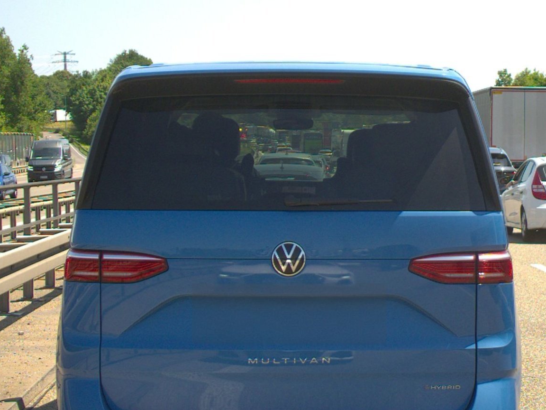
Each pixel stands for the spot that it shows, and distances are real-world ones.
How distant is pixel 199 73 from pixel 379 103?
98cm

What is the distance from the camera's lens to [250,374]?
612 centimetres

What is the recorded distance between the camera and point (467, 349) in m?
6.17

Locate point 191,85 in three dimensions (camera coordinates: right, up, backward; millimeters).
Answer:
(-310, 449, -6148)

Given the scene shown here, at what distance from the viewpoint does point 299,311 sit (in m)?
6.20

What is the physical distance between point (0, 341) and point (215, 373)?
6339 millimetres

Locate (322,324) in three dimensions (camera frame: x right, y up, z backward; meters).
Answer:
(0.19, -0.45, -6.16)

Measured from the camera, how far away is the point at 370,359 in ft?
20.1

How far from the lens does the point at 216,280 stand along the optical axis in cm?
616

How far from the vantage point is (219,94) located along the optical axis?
6223mm

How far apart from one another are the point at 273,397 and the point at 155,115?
1.16 meters

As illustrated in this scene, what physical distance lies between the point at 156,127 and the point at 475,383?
5.10ft

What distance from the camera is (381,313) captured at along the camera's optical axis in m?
6.20

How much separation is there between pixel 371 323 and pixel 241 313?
0.49 metres

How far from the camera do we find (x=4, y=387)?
32.5ft

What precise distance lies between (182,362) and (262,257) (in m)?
0.50

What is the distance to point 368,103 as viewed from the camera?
6.26 metres

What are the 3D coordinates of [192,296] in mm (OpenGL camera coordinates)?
(-303, -344, -6147)
